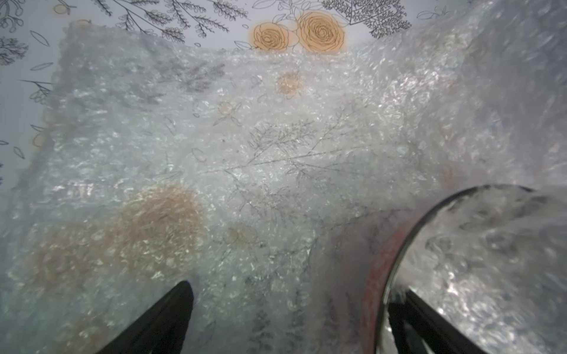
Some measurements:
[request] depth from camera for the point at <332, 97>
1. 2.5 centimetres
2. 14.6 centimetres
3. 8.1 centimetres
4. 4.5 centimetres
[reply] 2. 14.6 centimetres
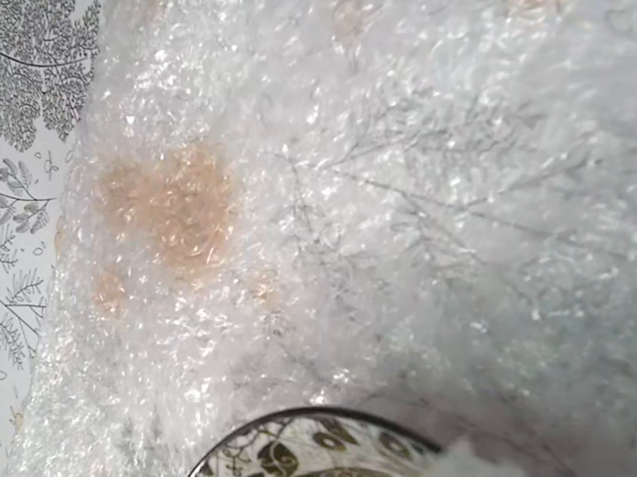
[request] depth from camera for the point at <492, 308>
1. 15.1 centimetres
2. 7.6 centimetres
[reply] 1. 15.1 centimetres
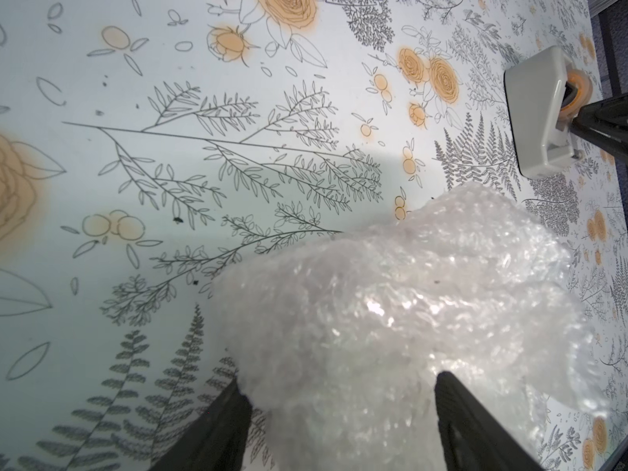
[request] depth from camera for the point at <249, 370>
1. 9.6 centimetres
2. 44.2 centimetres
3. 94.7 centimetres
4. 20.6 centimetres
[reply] 1. 9.6 centimetres
